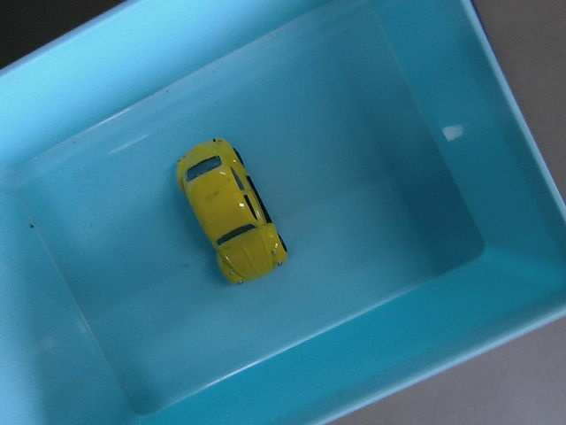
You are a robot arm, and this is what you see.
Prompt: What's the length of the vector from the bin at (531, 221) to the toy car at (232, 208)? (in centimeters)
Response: 18 centimetres

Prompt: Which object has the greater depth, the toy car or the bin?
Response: The toy car

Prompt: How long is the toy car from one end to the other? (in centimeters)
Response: 10 centimetres

